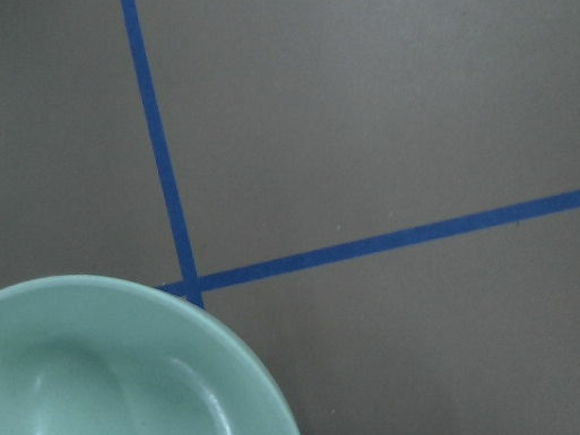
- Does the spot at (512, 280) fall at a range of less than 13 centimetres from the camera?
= No.
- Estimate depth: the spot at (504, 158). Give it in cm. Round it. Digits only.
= 32
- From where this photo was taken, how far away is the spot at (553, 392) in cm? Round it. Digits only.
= 30
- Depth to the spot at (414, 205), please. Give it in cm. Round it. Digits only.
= 32
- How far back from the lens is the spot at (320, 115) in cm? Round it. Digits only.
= 33
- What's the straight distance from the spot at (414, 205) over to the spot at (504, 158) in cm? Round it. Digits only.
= 6
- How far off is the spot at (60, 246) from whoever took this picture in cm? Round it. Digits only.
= 34
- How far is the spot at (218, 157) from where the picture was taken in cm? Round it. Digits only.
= 34
